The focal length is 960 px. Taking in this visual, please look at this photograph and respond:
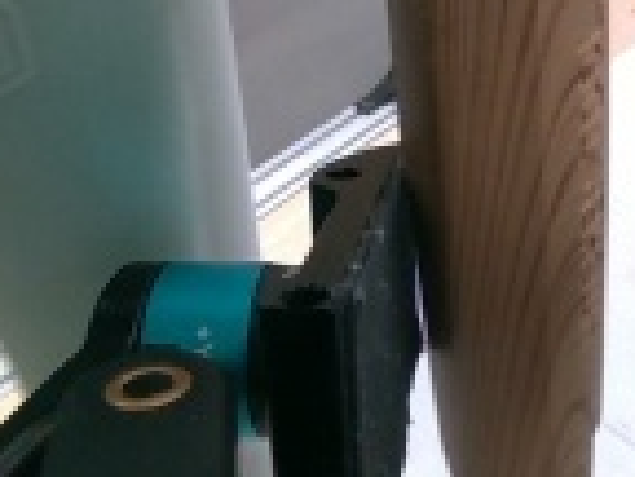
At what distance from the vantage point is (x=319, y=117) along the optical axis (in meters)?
1.565

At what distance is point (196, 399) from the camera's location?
0.228 ft

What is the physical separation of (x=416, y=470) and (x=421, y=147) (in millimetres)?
385

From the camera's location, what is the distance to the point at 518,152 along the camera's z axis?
0.293ft

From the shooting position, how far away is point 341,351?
0.248ft

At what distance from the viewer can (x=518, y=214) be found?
0.092 m

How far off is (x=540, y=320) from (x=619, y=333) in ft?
1.402

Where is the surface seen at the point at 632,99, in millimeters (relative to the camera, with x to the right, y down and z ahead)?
(215, -95, 625)

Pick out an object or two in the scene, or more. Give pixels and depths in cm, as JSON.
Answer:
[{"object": "wooden handle", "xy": [500, 90], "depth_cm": 8.6}]

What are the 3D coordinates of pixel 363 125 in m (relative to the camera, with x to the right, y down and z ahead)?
(0.078, -0.179, 1.531)

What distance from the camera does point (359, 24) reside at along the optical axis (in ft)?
5.679

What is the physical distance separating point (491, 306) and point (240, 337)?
0.031 metres

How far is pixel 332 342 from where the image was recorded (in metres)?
0.075

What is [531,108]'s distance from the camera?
0.285 feet

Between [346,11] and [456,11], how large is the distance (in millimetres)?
1715
